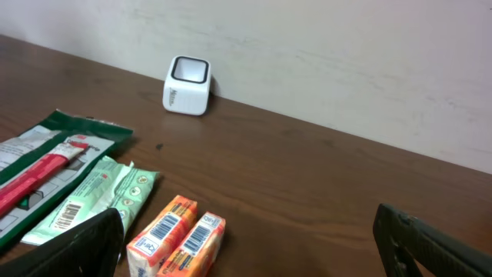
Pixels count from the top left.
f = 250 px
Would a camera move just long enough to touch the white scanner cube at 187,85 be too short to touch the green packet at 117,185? No
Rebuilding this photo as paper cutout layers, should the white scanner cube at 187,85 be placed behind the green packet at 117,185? Yes
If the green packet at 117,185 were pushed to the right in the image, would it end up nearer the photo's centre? Yes
